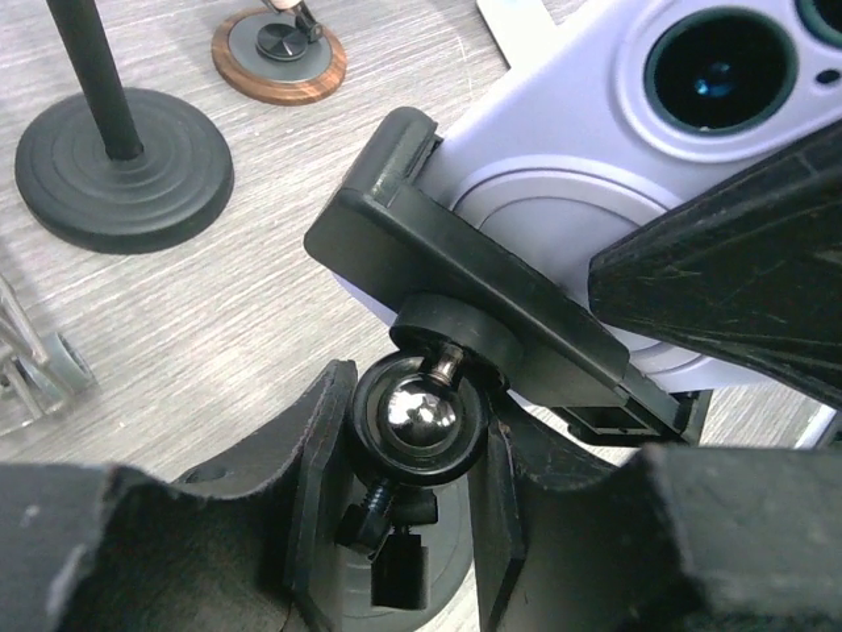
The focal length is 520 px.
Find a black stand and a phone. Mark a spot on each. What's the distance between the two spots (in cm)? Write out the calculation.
Black stand: at (112, 191), depth ~ 27.5 cm
Phone: at (653, 99), depth ~ 6.5 cm
Gap across the image ~ 20.0 cm
Depth gap = 27.5 - 6.5 = 21.0 cm
Straight-line distance = sqrt(gap across the image**2 + depth gap**2) = sqrt(20.0**2 + 21.0**2) = 29.0 cm
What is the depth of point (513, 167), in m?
0.083
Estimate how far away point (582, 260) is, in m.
0.094
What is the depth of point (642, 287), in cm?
8.2
